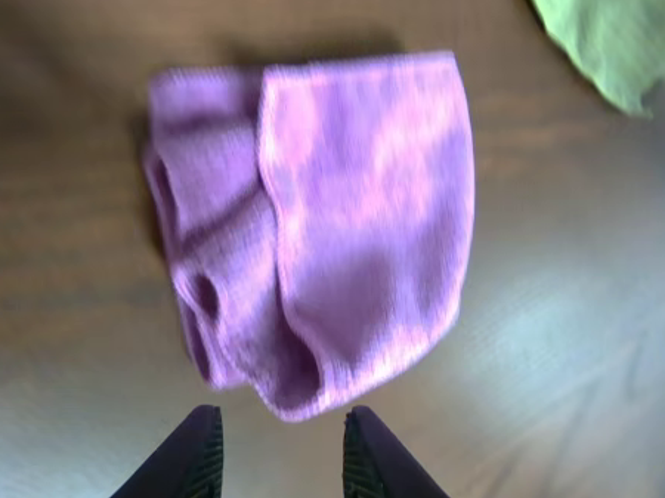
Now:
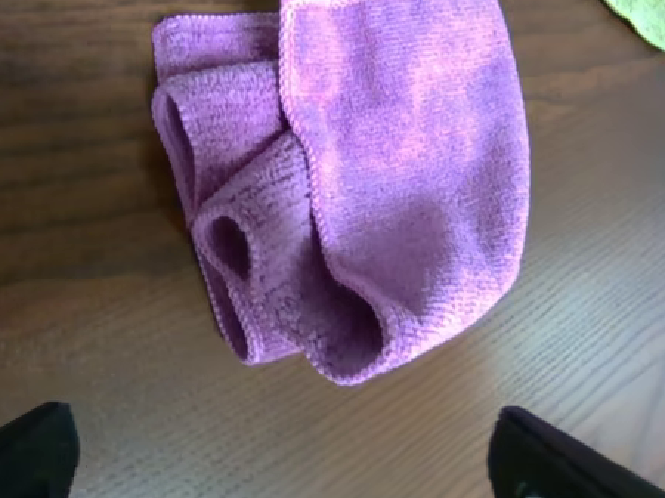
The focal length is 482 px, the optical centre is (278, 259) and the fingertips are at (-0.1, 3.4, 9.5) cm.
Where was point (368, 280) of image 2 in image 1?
[317, 327]
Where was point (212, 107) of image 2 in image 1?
[196, 171]
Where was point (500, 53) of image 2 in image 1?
[458, 127]
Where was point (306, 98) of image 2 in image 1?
[281, 162]
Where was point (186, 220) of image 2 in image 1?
[169, 263]
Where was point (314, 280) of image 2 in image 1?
[273, 324]
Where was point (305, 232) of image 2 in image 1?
[268, 283]
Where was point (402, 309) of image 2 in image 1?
[338, 357]
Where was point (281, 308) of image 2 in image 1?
[242, 351]
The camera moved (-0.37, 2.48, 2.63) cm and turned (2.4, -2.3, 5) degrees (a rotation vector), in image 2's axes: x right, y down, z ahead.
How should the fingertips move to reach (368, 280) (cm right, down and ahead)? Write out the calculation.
In image 1: (317, 327)
Lens distortion: small
Without the rotation = (317, 327) rotated by (-2.4, 2.3, -5) degrees = (344, 343)
Disparity in y = 343 - 280 = 63 px
Pixels from centre = 343 - 259 = 84 px
Depth = (focal length * move down - pixels from centre * move ahead) / disparity = (482 * 2.48 - 84 * 2.63) / 63 = (1195.36 - 220.92) / 63 = 974.44 / 63 = 15.5 cm
Right of the camera = (x - centre x) * depth / focal length = (368 - 278) * 15.5 / 482 = 2.9 cm
Down from the camera = (y - centre y) * depth / focal length = (280 - 259) * 15.5 / 482 = 0.7 cm
From the fingertips = (right, down, depth) - fingertips = (2.9, 0.7, 15.5) - (-0.1, 3.4, 9.5) = (3.0, -2.7, 6.0) cm
If I closed now, would that point be between the fingertips? no
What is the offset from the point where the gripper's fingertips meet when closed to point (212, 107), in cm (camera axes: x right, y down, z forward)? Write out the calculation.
In image 1: (196, 171)
Lens distortion: small
Without the rotation = (196, 171) rotated by (-2.4, 2.3, -5) degrees = (210, 199)
Disparity in y = 199 - 107 = 92 px
Pixels from centre = 199 - 259 = -60 px
Depth = (focal length * move down - pixels from centre * move ahead) / disparity = (482 * 2.48 - (-60) * 2.63) / 92 = (1195.36 - (-157.8)) / 92 = 1353.16 / 92 = 14.7 cm
Right of the camera = (x - centre x) * depth / focal length = (212 - 278) * 14.7 / 482 = -2.0 cm
Down from the camera = (y - centre y) * depth / focal length = (107 - 259) * 14.7 / 482 = -4.6 cm
From the fingertips = (right, down, depth) - fingertips = (-2.0, -4.6, 14.7) - (-0.1, 3.4, 9.5) = (-1.9, -8.0, 5.2) cm
If I closed now, would that point be between the fingertips? no
